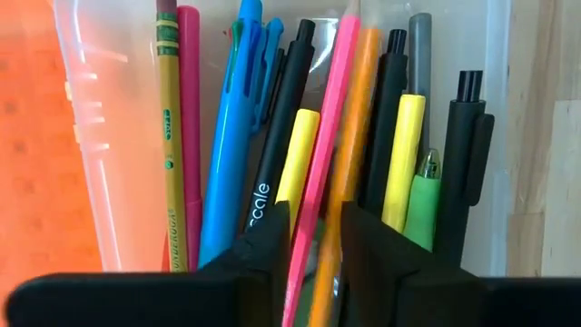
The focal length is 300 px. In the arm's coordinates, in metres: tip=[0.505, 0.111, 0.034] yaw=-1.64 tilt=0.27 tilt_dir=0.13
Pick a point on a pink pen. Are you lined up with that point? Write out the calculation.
Pink pen: at (320, 155)
Spot straight below the gripper: (319, 217)
Gap right in the image ≈ 0.000 m
Gap up in the image ≈ 0.023 m
Image right, in the arm's axes = (cos(yaw), sin(yaw)) = (cos(-1.64), sin(-1.64)) = (-0.069, -0.998)
Image up, in the arm's axes = (-sin(yaw), cos(yaw)) = (0.998, -0.069)
Move = gap right · image right + gap up · image up = 0.000 · (-0.069, -0.998) + 0.023 · (0.998, -0.069) = (0.023, -0.002) m
Target = tip + move = (0.505, 0.111) + (0.023, -0.002) = (0.528, 0.109) m
Length of the move = √(0.023² + (-0.002)²) = 0.023 m
Lined up (within 0.02 m)? 0.023 ≥ 0.02, so no
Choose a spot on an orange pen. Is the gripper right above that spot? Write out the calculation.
Orange pen: at (352, 127)
Spot straight below the gripper: (319, 217)
Gap right in the image ≈ 0.013 m
Gap up in the image ≈ 0.034 m
Image right, in the arm's axes = (cos(yaw), sin(yaw)) = (cos(-1.64), sin(-1.64)) = (-0.069, -0.998)
Image up, in the arm's axes = (-sin(yaw), cos(yaw)) = (0.998, -0.069)
Move = gap right · image right + gap up · image up = 0.013 · (-0.069, -0.998) + 0.034 · (0.998, -0.069) = (0.033, -0.015) m
Target = tip + move = (0.505, 0.111) + (0.033, -0.015) = (0.538, 0.096) m
Length of the move = √(0.033² + (-0.015)²) = 0.036 m
Lined up (within 0.02 m)? 0.036 ≥ 0.02, so no
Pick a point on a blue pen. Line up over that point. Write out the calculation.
Blue pen: at (231, 136)
Spot straight below the gripper: (319, 217)
Gap right in the image ≈ -0.032 m
Gap up in the image ≈ 0.030 m
Image right, in the arm's axes = (cos(yaw), sin(yaw)) = (cos(-1.64), sin(-1.64)) = (-0.069, -0.998)
Image up, in the arm's axes = (-sin(yaw), cos(yaw)) = (0.998, -0.069)
Move = gap right · image right + gap up · image up = -0.032 · (-0.069, -0.998) + 0.030 · (0.998, -0.069) = (0.032, 0.030) m
Target = tip + move = (0.505, 0.111) + (0.032, 0.030) = (0.537, 0.141) m
Length of the move = √(0.032² + 0.030²) = 0.044 m
Lined up before moving (within 0.02 m)? 0.044 ≥ 0.02, so no
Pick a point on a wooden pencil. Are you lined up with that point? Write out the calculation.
Wooden pencil: at (168, 136)
Spot straight below the gripper: (319, 217)
Gap right in the image ≈ -0.056 m
Gap up in the image ≈ 0.030 m
Image right, in the arm's axes = (cos(yaw), sin(yaw)) = (cos(-1.64), sin(-1.64)) = (-0.069, -0.998)
Image up, in the arm's axes = (-sin(yaw), cos(yaw)) = (0.998, -0.069)
Move = gap right · image right + gap up · image up = -0.056 · (-0.069, -0.998) + 0.030 · (0.998, -0.069) = (0.034, 0.054) m
Target = tip + move = (0.505, 0.111) + (0.034, 0.054) = (0.539, 0.165) m
Length of the move = √(0.034² + 0.054²) = 0.064 m
Lined up (within 0.02 m)? 0.064 ≥ 0.02, so no
